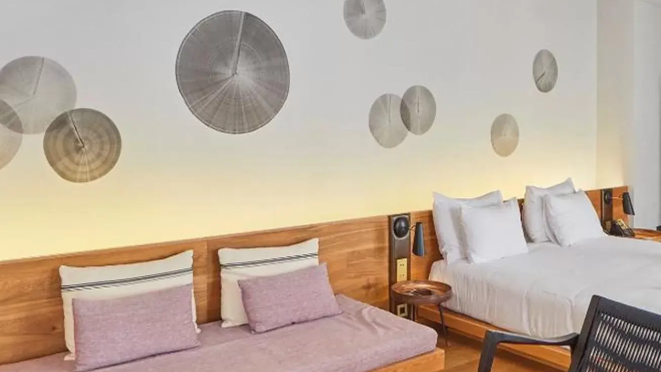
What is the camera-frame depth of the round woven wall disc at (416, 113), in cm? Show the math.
Opposite edges: (418, 85), (418, 135)
Actual size parallel to the image plane ≈ 38.1 cm
Size in the image = 135 − 85 = 50 px
Focal length ≈ 650 px
Distance from the camera = focal length × actual size / size in the image = 650 × 38.1 / 50 = 495.3 cm
